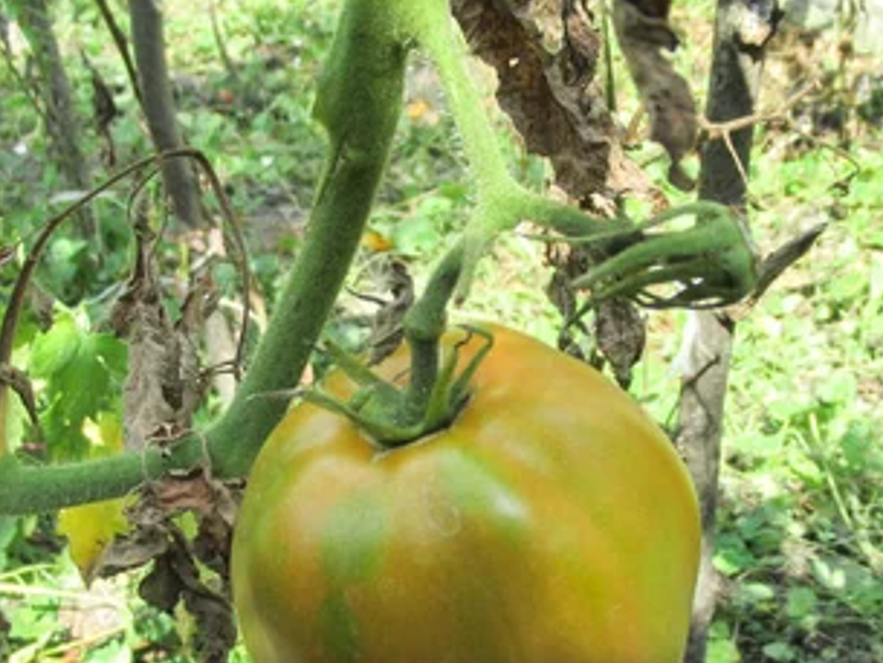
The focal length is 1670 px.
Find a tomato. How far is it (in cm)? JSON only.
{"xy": [470, 577], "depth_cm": 28.0}
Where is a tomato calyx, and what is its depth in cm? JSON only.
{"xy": [406, 400], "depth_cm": 29.3}
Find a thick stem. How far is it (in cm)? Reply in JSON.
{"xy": [429, 334], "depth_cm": 28.5}
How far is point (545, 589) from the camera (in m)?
0.28
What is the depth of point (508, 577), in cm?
28.1
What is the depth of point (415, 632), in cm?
28.2
